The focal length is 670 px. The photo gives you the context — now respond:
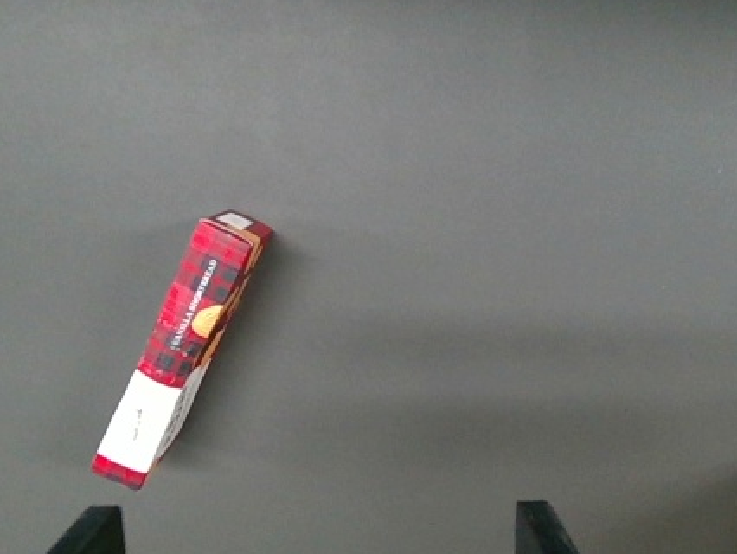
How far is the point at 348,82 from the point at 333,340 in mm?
212

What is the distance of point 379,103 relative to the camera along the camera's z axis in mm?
543

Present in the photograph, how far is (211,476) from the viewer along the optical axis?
0.588 metres

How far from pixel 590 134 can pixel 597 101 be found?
26 millimetres

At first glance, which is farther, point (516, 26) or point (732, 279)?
point (732, 279)

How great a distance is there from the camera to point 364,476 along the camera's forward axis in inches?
23.28

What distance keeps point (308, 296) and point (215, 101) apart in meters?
0.175

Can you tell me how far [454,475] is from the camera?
1.948 feet

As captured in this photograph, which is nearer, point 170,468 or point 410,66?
point 410,66

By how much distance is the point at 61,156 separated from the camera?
0.542m

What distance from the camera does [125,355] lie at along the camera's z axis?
0.573m

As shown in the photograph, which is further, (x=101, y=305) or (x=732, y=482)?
(x=732, y=482)

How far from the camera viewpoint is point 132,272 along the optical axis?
55.7cm

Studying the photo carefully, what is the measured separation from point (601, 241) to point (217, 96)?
33.7cm

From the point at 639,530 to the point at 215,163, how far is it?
19.64 inches

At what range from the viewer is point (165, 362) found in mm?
485

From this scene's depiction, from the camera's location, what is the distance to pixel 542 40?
0.538m

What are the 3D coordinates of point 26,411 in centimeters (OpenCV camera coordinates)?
(-29.6, 11.6, 57.4)

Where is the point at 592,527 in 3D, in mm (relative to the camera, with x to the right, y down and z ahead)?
(207, 231, 613)

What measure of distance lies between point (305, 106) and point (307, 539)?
37.8 centimetres

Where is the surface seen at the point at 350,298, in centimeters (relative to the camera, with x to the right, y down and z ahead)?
(-1.6, 1.8, 56.7)
